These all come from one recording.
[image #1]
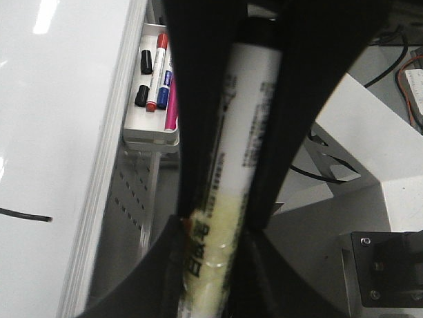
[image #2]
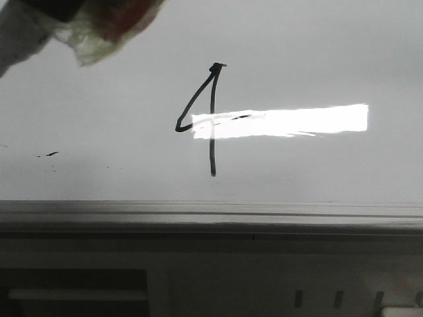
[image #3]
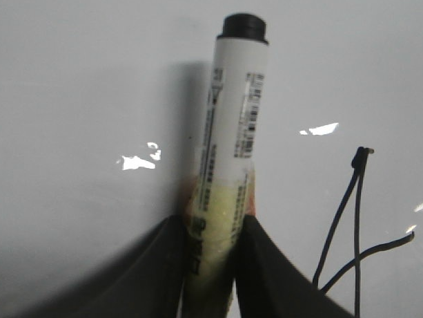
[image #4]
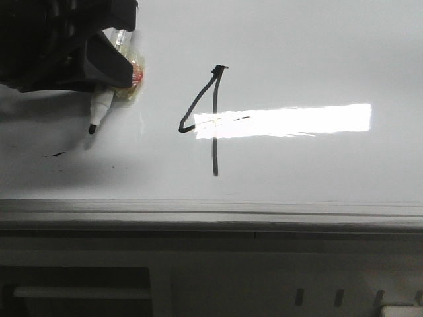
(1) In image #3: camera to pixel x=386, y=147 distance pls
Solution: 16.0 cm
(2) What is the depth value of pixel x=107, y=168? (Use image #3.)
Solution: 11.8 cm
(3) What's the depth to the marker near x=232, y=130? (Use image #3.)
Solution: 9.5 cm
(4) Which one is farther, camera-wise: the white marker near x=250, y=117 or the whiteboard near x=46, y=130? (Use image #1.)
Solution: the whiteboard
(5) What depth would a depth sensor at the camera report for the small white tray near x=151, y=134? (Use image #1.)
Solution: 48.4 cm
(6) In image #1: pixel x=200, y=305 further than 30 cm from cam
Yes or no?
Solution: no
